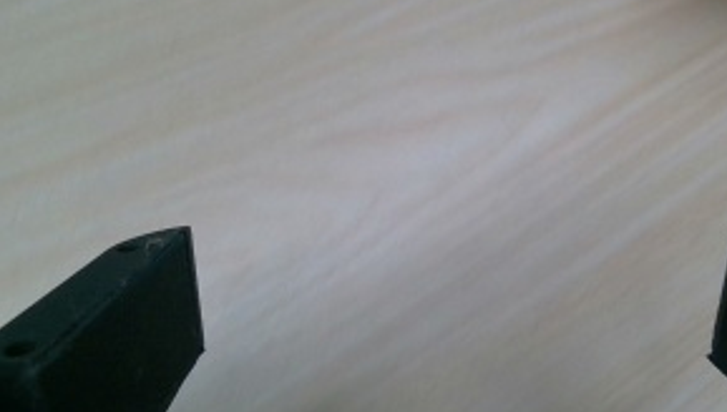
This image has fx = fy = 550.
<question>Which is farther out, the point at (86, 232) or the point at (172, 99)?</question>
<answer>the point at (172, 99)</answer>
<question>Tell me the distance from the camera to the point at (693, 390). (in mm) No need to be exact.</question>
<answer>117 mm</answer>
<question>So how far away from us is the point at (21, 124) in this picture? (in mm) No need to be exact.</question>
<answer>170 mm</answer>
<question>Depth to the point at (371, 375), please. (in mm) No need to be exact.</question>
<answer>124 mm</answer>
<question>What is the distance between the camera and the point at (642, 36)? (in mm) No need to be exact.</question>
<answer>179 mm</answer>
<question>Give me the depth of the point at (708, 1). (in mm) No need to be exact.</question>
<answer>187 mm</answer>
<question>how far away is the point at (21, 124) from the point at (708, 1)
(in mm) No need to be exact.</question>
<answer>230 mm</answer>
